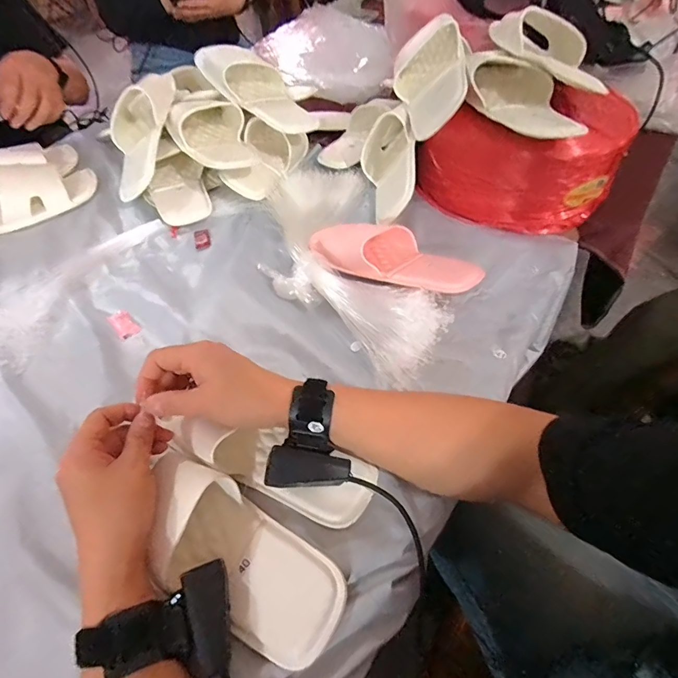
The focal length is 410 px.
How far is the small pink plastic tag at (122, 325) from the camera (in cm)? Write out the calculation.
Edges: (116, 312), (133, 336)
True size across the view ≈ 3.7 cm
Size in the image = √((133 - 116)² + (336 - 312)²) = 29 px
Depth = focal length · true size / size in the image = 410 · 3.7 / 29 = 52.3 cm
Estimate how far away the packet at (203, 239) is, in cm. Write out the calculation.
Edges: (202, 229), (202, 250)
True size across the view ≈ 3.1 cm
Size in the image = 250 - 229 = 21 px
Depth = focal length · true size / size in the image = 410 · 3.1 / 21 = 60.5 cm
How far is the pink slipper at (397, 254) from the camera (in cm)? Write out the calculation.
Edges: (309, 239), (485, 273)
True size across the view ≈ 23.3 cm
Size in the image = √((485 - 309)² + (273 - 239)²) = 179 px
Depth = focal length · true size / size in the image = 410 · 23.3 / 179 = 53.4 cm
